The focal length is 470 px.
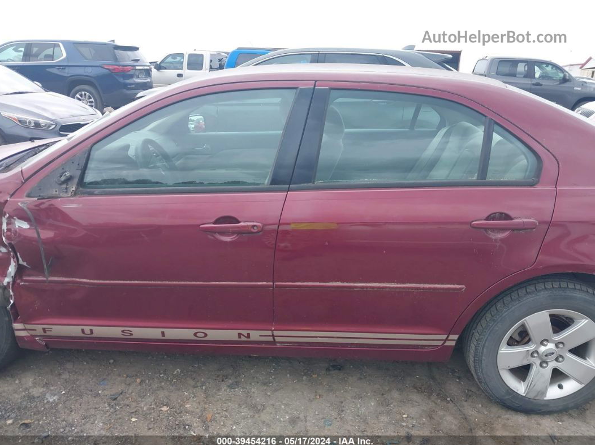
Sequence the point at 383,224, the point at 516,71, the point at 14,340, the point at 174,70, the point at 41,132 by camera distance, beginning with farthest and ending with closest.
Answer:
the point at 174,70 → the point at 516,71 → the point at 41,132 → the point at 14,340 → the point at 383,224

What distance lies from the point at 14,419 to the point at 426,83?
103 inches

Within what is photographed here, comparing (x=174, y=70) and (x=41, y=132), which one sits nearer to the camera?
(x=41, y=132)

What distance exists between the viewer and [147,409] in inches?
94.6

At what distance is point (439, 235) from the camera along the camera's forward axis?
2.12m

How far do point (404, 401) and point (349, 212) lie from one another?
3.64 ft

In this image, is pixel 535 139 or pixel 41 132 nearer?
pixel 535 139

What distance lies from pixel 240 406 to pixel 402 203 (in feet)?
4.36

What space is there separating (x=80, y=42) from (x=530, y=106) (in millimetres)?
10802

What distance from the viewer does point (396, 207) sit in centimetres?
214

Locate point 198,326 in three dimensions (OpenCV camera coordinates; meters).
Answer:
(-0.49, 0.52, 2.36)

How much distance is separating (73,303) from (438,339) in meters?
1.83

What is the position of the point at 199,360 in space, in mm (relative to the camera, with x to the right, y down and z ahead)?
(-580, 816, 2787)

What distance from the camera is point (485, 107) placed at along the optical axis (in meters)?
2.21

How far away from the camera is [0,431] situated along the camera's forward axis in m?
2.24

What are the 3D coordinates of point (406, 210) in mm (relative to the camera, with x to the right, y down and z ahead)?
(493, -54, 2132)

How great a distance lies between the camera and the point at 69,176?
2.27 m

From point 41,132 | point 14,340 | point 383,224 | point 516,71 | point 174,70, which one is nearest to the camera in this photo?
point 383,224

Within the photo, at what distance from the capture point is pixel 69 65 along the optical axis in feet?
33.7

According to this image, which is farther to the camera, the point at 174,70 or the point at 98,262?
the point at 174,70

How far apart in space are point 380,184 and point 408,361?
119 cm

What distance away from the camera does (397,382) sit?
264cm

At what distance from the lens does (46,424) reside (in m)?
2.30
